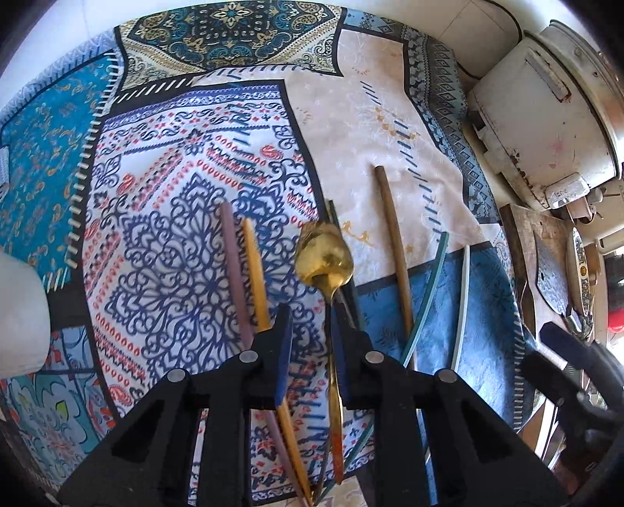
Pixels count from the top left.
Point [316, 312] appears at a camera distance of 14cm.
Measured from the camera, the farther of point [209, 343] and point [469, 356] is point [469, 356].
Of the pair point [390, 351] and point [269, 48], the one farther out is point [269, 48].
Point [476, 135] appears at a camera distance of 27cm.
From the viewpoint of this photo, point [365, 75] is 23cm away.
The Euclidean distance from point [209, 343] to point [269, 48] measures 28cm.
